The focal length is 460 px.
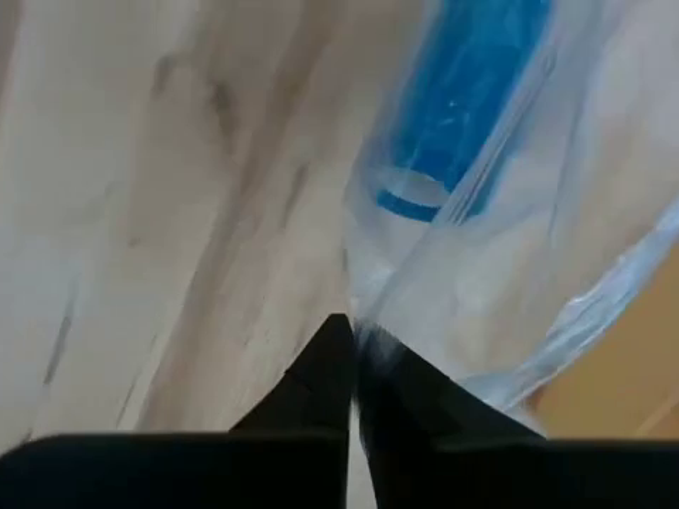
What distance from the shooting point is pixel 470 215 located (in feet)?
0.904

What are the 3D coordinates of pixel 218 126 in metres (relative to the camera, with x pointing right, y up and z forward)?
(-0.051, 0.053, 0.188)

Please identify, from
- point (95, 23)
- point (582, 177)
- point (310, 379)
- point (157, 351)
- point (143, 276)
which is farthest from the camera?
point (582, 177)

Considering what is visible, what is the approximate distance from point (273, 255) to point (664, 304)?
274 millimetres

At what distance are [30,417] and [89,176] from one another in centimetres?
12.7

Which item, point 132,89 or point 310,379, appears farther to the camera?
point 132,89

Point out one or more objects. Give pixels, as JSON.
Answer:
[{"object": "clear bag", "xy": [378, 314]}]

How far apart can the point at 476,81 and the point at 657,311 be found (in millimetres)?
219

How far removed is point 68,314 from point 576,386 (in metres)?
0.339

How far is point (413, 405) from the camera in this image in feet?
0.221

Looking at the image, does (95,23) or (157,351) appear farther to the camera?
(157,351)

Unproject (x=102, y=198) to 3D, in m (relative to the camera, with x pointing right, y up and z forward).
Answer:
(-0.097, 0.023, 0.181)

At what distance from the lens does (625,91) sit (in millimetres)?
272

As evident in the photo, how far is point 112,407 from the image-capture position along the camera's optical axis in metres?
0.228

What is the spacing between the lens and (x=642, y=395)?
0.309 metres

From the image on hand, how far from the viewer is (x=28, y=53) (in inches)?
5.89

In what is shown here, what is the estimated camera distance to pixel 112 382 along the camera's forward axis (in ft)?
0.725

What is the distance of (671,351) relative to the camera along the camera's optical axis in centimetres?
30.7
